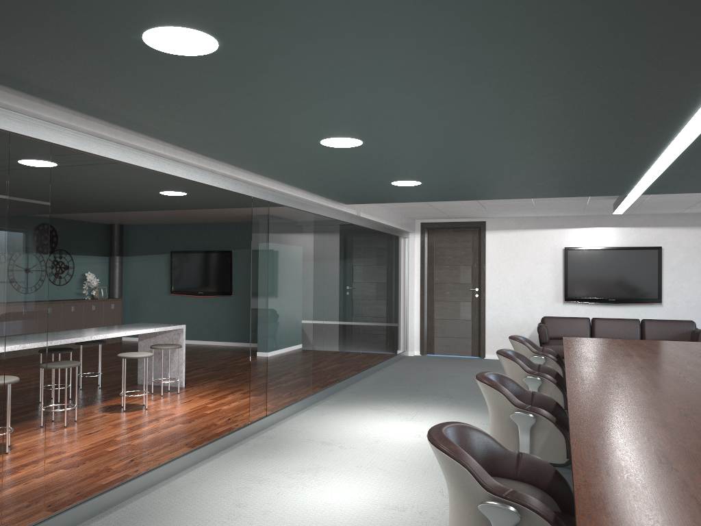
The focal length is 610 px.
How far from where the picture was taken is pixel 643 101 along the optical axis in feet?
8.73

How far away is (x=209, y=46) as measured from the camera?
6.72 ft

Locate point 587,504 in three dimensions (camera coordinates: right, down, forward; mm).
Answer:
(571, 583, 1466)

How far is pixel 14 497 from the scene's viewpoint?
2.71m

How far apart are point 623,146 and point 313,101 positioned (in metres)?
1.97

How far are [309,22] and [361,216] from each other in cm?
530

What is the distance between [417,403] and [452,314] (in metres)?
3.82

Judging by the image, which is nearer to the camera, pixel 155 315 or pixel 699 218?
pixel 699 218

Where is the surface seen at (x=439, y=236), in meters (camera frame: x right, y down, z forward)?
(1.44, -0.42, 9.78)

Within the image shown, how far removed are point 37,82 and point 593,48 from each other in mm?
2140

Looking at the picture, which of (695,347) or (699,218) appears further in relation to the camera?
(699,218)

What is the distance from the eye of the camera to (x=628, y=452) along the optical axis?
191cm

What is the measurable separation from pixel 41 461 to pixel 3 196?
1.24 meters

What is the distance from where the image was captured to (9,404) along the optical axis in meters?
2.69

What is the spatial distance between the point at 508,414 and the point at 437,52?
1.72 meters

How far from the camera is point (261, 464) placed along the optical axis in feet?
13.2

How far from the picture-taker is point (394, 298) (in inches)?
353

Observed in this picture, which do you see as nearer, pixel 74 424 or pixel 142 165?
pixel 142 165

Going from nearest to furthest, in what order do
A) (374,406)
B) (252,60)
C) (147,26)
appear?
1. (147,26)
2. (252,60)
3. (374,406)

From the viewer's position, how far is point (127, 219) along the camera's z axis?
34.7ft

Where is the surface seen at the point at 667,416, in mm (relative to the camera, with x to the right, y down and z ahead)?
(1257, 610, 2411)

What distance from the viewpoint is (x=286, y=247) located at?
541 cm

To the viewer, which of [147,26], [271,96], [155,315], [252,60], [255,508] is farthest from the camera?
[155,315]
